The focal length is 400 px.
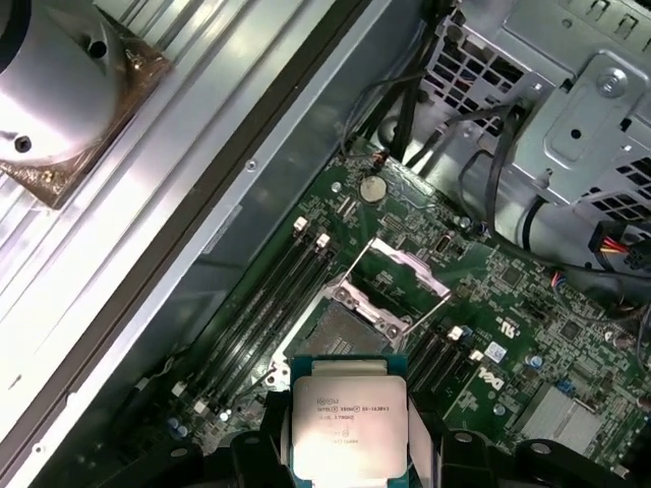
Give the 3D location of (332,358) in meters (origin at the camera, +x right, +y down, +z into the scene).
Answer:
(0.003, 0.041, 0.151)

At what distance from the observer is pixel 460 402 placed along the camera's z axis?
0.296 m

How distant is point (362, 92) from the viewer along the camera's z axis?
0.271 meters

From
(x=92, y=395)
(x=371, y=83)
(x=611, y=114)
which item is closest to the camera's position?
(x=92, y=395)

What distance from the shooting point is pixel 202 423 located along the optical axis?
11.75 inches

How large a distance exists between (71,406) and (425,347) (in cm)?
22.3

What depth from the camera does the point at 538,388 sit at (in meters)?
0.294

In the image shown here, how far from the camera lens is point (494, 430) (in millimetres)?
293

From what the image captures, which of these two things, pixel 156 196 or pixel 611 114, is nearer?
pixel 611 114

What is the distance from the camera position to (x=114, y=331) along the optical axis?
0.512ft

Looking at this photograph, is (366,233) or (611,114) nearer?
(611,114)

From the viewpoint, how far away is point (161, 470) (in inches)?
3.61

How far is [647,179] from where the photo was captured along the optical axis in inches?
9.73

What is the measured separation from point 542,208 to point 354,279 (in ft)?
0.527

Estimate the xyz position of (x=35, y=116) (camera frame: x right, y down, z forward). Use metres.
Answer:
(-0.210, -0.096, 0.288)

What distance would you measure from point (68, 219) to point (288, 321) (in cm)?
21.0

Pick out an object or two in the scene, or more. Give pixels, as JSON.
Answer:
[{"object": "cpu cover", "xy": [414, 266]}]

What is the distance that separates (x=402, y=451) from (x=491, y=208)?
17.3 centimetres
